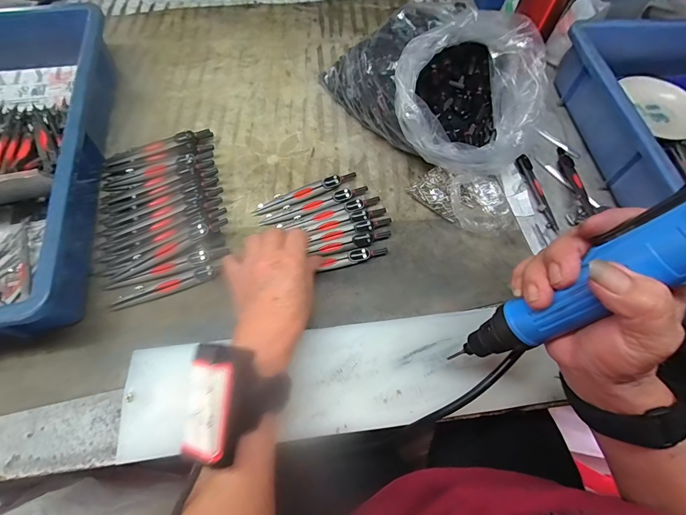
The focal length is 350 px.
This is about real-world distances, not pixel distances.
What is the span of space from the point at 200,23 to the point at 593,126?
23.69 inches

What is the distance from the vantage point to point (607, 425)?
244 millimetres

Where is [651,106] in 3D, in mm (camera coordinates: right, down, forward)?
(448, -219, 537)

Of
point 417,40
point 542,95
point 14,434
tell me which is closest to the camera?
point 14,434

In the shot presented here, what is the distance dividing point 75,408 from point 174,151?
0.287m

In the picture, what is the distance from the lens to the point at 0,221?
38.4 centimetres

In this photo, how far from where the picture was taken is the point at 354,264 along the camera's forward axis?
38.1 cm

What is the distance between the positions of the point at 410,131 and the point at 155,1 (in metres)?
0.532

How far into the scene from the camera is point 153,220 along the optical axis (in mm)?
378

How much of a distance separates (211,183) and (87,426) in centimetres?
26.4

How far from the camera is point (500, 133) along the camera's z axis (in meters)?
0.454

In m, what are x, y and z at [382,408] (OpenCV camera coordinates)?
(0.035, 0.134, 0.315)

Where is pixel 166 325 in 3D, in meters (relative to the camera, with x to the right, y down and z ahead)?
(-0.176, 0.067, 0.342)

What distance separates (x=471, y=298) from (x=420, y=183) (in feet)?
0.490

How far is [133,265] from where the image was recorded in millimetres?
359

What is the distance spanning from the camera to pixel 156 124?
46.2 centimetres

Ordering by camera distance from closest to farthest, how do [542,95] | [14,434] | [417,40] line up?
[14,434] < [417,40] < [542,95]

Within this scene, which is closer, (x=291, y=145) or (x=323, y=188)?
(x=323, y=188)

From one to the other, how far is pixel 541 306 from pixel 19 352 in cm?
44.7

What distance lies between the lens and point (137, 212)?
38.3 cm

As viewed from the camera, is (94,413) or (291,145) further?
(291,145)

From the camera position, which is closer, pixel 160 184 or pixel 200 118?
pixel 160 184

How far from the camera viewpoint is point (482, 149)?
424 millimetres
